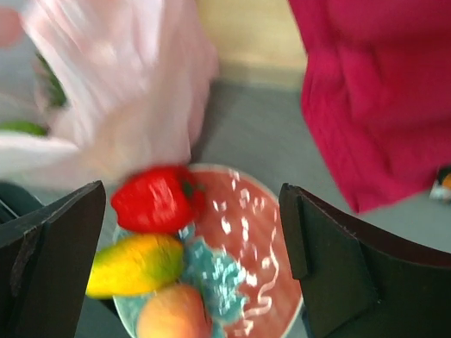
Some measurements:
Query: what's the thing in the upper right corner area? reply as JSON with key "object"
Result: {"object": "red cloth"}
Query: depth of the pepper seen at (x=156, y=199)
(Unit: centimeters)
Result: ~33.5 centimeters.
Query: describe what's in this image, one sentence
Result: A gripper's two dark fingers are over a patterned plate holding a red pepper, a yellow item and a round orange item, with a whitish plastic bag at upper left and a red cloth at upper right on a grey surface.
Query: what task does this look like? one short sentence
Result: Looks like moving produce between the plastic bag and the plate, though the direction isn't clear.
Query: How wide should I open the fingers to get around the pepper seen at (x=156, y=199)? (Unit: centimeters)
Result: ~9.3 centimeters.
